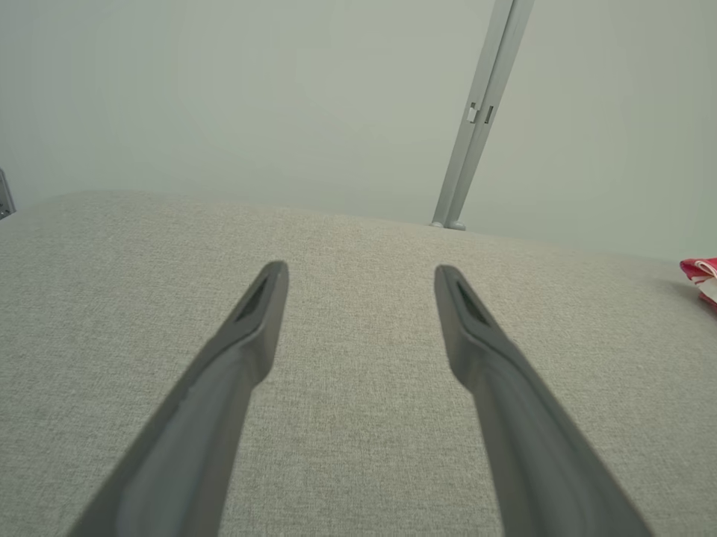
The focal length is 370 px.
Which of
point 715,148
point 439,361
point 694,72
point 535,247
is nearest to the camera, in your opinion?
point 439,361

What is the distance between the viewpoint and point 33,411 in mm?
198

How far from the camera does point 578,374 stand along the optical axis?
0.958ft

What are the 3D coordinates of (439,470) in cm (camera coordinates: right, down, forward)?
(4.7, 11.8, 21.5)

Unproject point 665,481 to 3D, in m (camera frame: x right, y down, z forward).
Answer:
(0.196, 0.136, 0.232)

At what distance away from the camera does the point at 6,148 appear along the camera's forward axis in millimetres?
674

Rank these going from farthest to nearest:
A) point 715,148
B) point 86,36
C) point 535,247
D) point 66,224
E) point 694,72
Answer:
point 715,148
point 694,72
point 86,36
point 535,247
point 66,224

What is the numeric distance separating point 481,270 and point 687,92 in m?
0.691

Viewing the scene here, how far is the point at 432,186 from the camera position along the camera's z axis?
30.54 inches

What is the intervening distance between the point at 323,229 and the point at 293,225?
3.5 centimetres

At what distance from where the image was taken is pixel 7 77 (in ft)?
1.985

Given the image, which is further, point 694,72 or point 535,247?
point 694,72

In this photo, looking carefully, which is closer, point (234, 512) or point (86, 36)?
point (234, 512)

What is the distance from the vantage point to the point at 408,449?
0.730ft

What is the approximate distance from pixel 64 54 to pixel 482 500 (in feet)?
2.863

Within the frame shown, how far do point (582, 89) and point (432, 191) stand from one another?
339 millimetres

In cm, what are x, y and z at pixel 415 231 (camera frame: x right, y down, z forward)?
(7.4, -4.9, 47.3)

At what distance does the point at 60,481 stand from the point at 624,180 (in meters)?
1.007

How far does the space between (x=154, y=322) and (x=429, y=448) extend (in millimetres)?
209

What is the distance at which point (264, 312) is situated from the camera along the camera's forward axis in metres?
0.083

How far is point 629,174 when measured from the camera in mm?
789

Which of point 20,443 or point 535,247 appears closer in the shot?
point 20,443

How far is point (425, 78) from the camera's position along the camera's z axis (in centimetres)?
66.1
